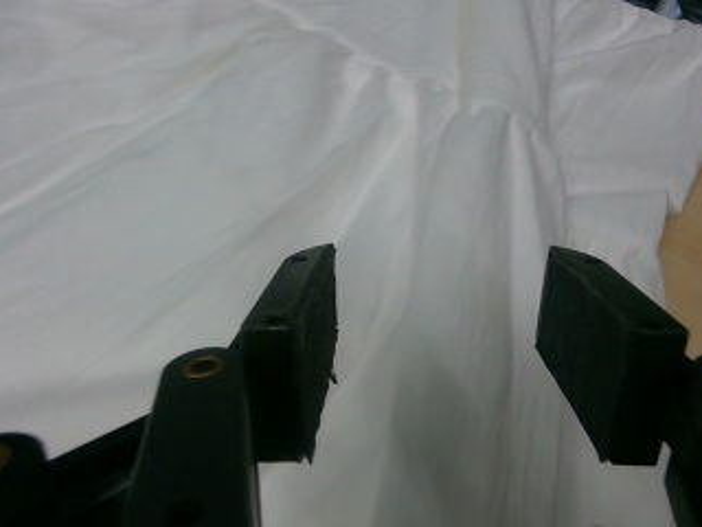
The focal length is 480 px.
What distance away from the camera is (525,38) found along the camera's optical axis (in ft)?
1.01

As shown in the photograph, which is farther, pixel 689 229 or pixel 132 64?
pixel 132 64

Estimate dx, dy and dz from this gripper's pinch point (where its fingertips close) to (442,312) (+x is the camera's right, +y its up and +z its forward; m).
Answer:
(0.017, -0.013, 0.071)

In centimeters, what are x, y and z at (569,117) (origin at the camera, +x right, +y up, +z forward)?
(12.3, 8.2, 25.7)

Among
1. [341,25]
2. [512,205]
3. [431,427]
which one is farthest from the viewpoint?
[341,25]

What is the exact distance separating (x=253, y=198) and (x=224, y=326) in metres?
0.07

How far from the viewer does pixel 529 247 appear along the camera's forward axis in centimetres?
20.2

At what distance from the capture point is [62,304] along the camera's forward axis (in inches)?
7.36

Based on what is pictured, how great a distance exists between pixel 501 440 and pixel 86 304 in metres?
0.16

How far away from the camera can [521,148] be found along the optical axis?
241mm

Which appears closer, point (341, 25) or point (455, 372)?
point (455, 372)

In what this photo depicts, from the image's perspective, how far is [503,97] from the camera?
0.27 m

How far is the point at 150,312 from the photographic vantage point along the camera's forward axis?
0.18 m

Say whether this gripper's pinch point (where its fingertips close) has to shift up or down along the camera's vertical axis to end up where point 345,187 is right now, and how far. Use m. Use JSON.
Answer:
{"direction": "up", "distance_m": 0.042}

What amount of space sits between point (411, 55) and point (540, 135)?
0.329ft

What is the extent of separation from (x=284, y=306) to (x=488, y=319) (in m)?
0.12

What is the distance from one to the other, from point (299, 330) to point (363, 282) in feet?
0.38

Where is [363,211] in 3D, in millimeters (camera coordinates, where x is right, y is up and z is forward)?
(6, 23, 214)

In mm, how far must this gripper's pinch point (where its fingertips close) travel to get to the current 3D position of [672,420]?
56

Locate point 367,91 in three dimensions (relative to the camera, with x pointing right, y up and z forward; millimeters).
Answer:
(10, 99, 273)

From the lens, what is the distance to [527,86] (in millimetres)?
274

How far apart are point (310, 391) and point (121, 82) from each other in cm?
25.7

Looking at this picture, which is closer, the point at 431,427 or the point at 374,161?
the point at 431,427

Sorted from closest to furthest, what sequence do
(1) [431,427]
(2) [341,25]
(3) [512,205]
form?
(1) [431,427], (3) [512,205], (2) [341,25]

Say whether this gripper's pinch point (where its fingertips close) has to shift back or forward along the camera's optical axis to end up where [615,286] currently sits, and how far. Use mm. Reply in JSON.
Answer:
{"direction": "back", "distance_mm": 32}

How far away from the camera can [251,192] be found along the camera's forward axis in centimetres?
22.0

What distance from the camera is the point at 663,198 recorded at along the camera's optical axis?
8.59 inches
